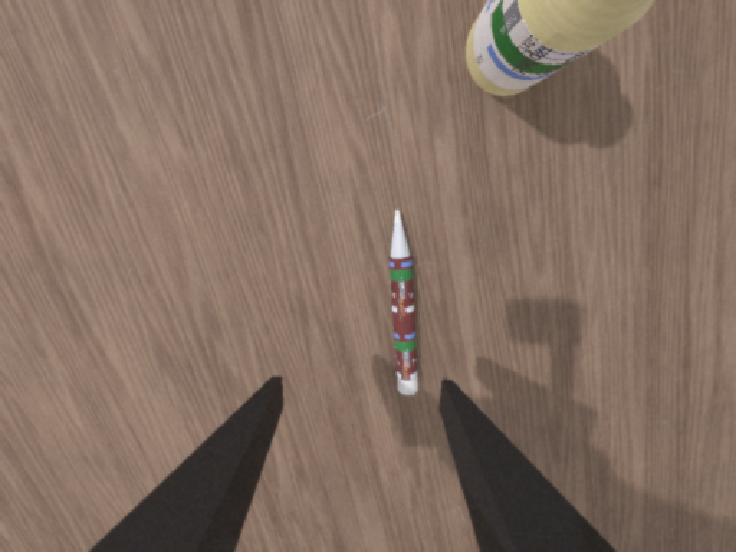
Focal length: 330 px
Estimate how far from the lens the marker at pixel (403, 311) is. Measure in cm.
about 22.0 cm
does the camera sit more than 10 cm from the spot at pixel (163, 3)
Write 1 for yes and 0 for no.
1
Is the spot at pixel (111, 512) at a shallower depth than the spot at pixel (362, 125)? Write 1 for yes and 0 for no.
0
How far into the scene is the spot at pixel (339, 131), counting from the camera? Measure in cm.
about 20.4 cm
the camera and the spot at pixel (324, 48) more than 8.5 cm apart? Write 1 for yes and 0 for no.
1
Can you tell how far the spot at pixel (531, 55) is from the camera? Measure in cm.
about 14.2 cm
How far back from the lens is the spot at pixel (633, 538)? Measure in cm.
about 29.6 cm
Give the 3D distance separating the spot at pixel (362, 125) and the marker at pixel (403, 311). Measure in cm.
about 12.1 cm
